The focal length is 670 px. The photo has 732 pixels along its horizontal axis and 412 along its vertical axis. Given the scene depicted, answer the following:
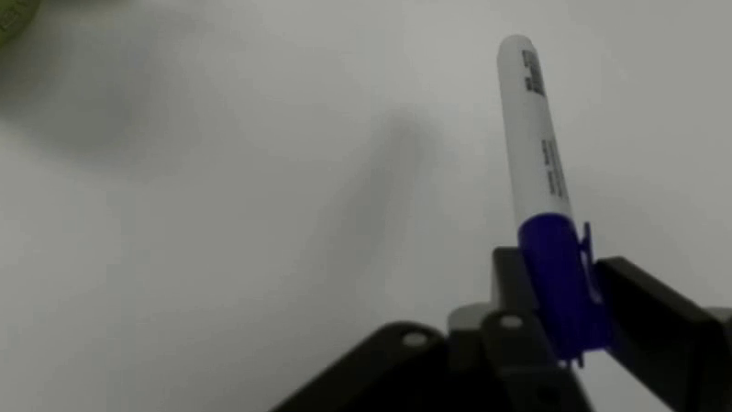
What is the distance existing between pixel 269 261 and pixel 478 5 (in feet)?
0.53

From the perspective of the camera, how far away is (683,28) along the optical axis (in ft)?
1.12

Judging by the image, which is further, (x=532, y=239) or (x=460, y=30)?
(x=460, y=30)

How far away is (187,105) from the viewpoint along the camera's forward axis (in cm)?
32.5

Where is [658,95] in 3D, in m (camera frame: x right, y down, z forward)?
(0.154, -0.058, 0.340)

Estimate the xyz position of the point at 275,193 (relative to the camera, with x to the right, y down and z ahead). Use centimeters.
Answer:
(-4.2, -0.6, 32.9)

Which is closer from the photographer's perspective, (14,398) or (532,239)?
(532,239)

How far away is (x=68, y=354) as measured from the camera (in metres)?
0.32

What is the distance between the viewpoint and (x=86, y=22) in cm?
32.1

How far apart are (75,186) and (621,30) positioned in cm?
27.6

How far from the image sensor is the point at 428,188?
0.33 m

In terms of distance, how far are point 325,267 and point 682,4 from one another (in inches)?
9.09

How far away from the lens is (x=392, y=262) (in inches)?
13.12

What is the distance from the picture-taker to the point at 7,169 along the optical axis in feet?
1.05

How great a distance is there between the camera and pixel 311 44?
0.33 metres

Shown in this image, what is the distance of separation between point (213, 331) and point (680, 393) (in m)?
0.25

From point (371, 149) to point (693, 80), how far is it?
176 millimetres

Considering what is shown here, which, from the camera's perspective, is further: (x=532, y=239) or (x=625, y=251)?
(x=625, y=251)

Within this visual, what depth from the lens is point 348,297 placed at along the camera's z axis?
0.33 metres

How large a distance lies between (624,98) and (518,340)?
0.848ft

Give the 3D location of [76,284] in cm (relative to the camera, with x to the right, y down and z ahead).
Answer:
(-13.0, 3.6, 32.3)
